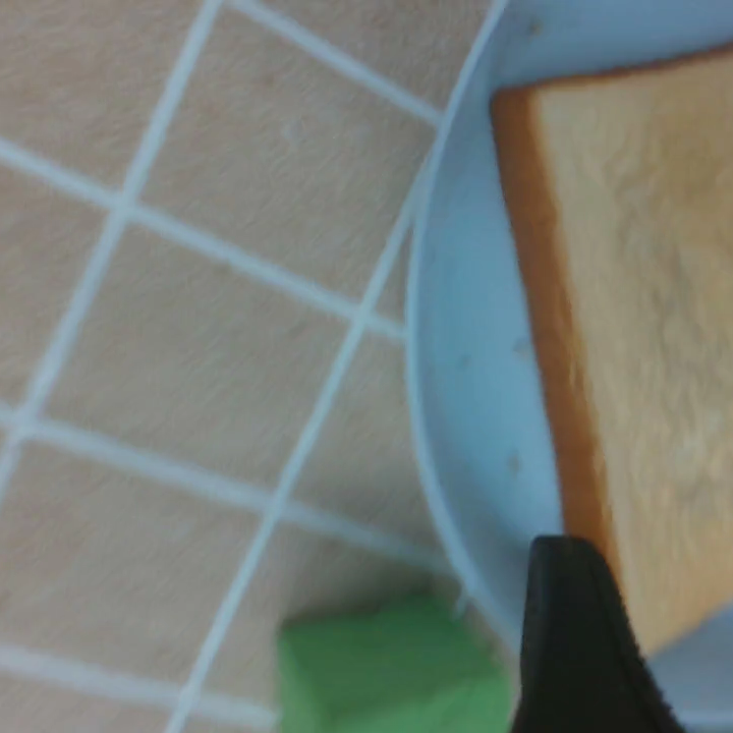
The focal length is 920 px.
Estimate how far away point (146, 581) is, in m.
0.162
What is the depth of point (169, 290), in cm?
15.6
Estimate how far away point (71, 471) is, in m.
0.154
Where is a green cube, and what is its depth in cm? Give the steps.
Position in the image: (389, 670)
Opposite edges: (279, 665), (498, 665)
Span in pixels = 498 − 279 = 219 px
Real span ≈ 4.1 cm
Distance = focal length × real span ÷ span in pixels = 920 × 4.1 ÷ 219 = 17.2 cm
